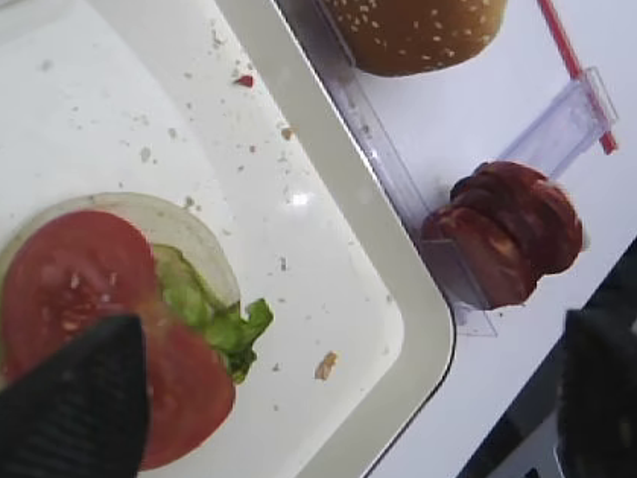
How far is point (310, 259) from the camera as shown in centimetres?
32.4

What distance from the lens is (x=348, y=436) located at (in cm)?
32.6

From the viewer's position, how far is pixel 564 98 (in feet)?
1.383

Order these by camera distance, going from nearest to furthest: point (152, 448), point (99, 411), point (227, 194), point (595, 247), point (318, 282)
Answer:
point (99, 411) → point (152, 448) → point (227, 194) → point (318, 282) → point (595, 247)

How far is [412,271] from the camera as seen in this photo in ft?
1.095

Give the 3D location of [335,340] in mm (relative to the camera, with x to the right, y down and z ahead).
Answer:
(7, 44, 331)

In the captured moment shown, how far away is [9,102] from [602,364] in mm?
221

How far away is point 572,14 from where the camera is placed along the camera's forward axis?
1.412ft

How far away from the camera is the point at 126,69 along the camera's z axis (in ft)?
0.918

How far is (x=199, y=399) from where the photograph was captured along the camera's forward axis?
25.7 cm

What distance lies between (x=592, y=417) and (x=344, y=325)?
0.751 ft

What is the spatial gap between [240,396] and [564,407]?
20.3 cm

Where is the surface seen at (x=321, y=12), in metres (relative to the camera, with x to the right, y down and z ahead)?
(0.001, -0.091, 0.297)

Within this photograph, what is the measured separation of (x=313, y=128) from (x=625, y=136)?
0.796ft

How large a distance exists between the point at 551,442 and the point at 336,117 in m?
0.313

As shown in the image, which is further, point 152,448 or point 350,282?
point 350,282

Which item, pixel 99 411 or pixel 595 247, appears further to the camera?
pixel 595 247

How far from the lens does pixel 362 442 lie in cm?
32.1

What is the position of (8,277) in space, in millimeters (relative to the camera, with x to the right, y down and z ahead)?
(-94, 11, 233)

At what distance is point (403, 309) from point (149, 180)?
0.441 ft

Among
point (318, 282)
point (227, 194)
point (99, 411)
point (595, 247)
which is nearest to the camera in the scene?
point (99, 411)

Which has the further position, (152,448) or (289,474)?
(289,474)

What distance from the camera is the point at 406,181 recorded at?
320 mm
